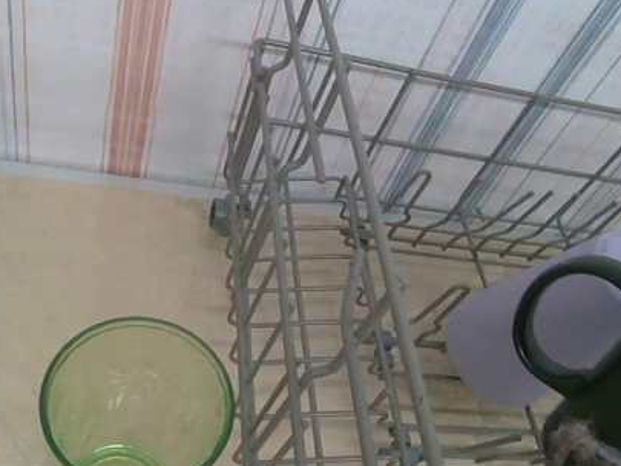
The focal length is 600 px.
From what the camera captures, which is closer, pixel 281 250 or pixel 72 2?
pixel 281 250

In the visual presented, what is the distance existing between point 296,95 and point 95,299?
23.2cm

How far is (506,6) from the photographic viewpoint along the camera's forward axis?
18.95 inches

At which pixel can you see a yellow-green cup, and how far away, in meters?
[137,425], 0.340 meters

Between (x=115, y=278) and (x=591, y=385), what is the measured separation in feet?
1.075

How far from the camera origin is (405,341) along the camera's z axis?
18.8cm

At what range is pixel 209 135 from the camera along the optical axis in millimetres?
530

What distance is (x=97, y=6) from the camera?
1.407ft

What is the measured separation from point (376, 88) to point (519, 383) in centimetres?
26.2

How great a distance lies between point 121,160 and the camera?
1.754 ft

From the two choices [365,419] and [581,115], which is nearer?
[365,419]

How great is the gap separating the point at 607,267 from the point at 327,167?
0.325 metres

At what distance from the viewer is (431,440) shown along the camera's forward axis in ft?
0.557

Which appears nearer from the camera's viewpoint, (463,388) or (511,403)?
(511,403)

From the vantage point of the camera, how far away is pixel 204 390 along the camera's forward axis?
0.913ft

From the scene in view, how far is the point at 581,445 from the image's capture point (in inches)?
3.43

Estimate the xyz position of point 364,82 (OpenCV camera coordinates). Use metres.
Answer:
(0.043, -0.125, 0.511)

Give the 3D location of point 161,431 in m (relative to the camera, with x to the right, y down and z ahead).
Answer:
(-0.085, 0.113, 0.329)
